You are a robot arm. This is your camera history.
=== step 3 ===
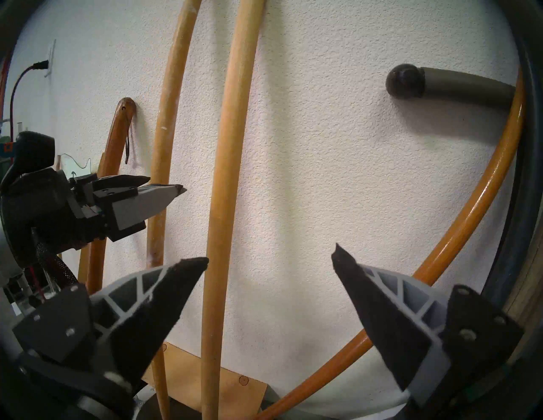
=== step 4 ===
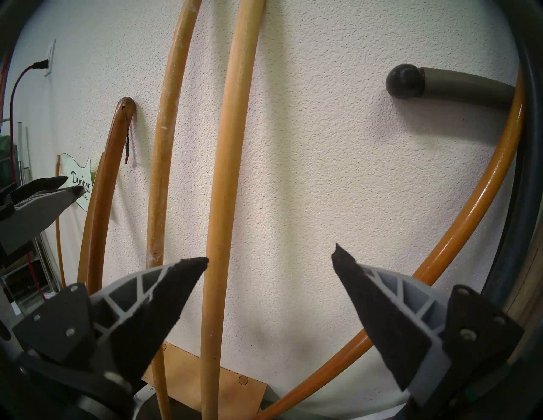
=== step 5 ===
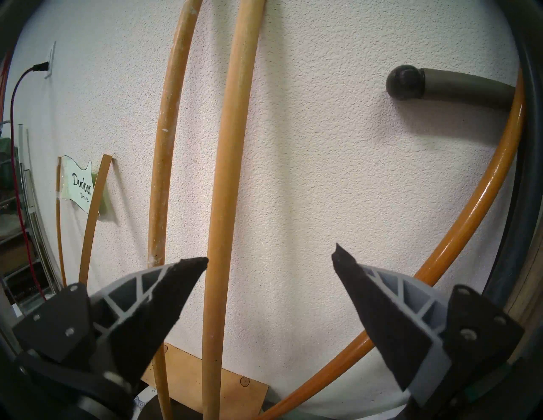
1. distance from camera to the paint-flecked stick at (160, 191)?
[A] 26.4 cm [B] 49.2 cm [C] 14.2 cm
A
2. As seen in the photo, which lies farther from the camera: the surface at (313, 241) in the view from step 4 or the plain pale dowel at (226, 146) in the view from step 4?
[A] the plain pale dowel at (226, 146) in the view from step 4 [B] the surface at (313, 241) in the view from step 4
B
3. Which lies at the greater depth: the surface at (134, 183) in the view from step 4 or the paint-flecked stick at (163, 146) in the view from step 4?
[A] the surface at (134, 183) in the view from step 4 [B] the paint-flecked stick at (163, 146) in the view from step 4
A
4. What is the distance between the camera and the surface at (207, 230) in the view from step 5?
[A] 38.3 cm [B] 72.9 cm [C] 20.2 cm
A
